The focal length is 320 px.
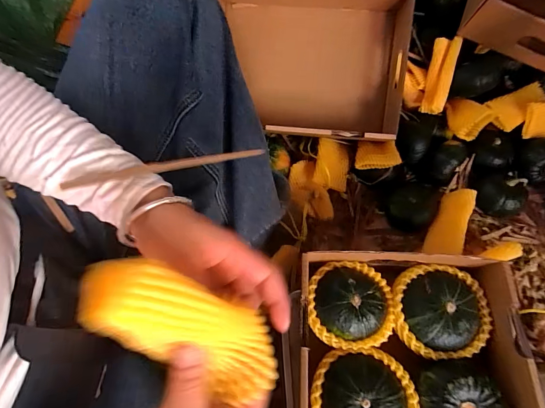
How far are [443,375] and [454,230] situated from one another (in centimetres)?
26.5

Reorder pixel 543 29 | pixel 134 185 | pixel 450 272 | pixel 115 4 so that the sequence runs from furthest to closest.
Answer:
pixel 543 29 → pixel 450 272 → pixel 115 4 → pixel 134 185

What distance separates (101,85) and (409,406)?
0.491 m

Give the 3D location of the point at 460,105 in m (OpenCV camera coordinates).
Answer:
(0.368, -0.192, 0.619)

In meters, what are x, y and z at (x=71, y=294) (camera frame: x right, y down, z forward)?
(-0.193, 0.087, 0.304)

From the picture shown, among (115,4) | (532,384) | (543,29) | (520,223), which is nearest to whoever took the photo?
(115,4)

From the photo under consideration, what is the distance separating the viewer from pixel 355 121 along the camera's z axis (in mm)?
634

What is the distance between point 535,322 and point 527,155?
0.301 meters

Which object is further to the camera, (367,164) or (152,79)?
(367,164)

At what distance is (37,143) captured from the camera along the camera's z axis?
0.254 m

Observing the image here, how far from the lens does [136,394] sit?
1.084ft

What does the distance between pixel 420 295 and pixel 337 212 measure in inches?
9.85

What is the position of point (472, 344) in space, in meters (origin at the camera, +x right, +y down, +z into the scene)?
(0.246, 0.173, 0.389)

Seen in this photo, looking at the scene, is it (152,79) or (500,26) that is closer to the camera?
(152,79)

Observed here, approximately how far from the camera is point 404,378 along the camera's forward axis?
0.379 meters

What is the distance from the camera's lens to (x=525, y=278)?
1.826 feet

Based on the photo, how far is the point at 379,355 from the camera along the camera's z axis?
0.392 meters

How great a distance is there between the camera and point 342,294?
0.401 metres

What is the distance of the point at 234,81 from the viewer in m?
0.408

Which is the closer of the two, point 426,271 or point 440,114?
point 426,271

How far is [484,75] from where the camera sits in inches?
23.23

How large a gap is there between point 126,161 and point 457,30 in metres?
0.633

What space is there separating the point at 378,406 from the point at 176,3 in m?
0.483
